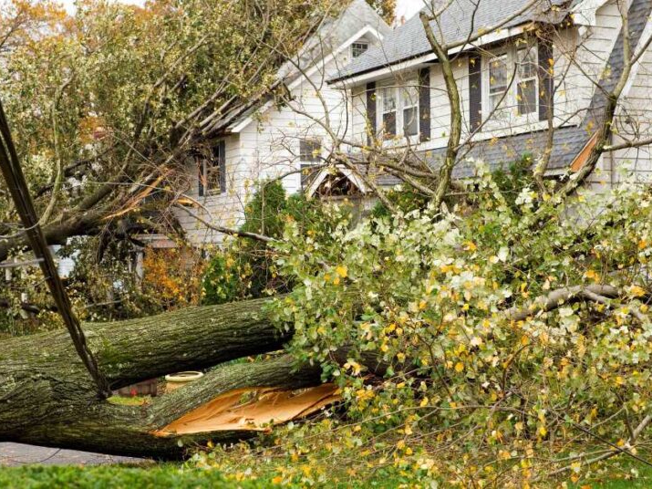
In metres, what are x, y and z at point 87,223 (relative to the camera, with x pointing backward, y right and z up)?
(-14.88, -4.02, 0.36)

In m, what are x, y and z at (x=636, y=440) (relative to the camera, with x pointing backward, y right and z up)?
(-6.30, 2.15, -1.36)

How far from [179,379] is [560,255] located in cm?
849

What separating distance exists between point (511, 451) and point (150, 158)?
1118 cm

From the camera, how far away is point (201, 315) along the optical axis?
8442 millimetres

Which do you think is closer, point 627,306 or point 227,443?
point 627,306

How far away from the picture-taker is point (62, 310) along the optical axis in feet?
15.7

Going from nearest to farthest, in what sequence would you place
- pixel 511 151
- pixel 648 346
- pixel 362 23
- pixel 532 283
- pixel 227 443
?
pixel 648 346 → pixel 532 283 → pixel 227 443 → pixel 511 151 → pixel 362 23

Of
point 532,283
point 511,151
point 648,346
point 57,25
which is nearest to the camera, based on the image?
point 648,346

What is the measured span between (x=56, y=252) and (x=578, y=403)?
18.1 meters

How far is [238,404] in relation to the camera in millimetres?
8542

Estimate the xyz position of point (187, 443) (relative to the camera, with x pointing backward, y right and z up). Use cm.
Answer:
(-805, -126, -181)

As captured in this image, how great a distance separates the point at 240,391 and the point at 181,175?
731 centimetres

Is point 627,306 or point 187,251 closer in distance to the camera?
point 627,306

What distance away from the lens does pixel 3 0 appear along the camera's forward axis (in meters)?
25.0

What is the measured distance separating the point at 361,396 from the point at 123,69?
10896mm

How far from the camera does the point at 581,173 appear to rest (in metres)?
8.34

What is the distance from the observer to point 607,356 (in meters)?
5.71

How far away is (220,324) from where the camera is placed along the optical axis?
8.39m

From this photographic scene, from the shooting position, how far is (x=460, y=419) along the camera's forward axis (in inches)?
283

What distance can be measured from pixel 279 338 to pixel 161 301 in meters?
7.36

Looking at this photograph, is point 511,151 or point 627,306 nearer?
point 627,306

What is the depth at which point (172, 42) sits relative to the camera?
1577 centimetres
